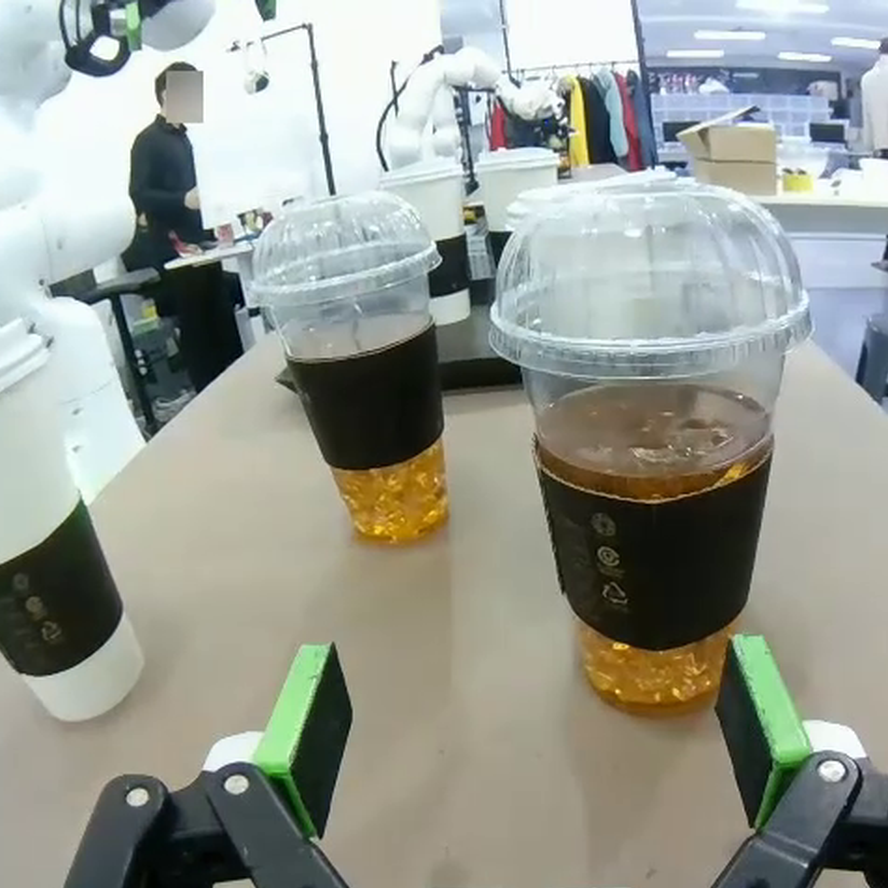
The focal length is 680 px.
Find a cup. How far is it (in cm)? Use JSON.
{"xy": [344, 265], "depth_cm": 27.4}
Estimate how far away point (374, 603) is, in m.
0.313
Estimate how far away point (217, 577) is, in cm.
34.2
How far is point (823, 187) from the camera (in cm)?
167.7
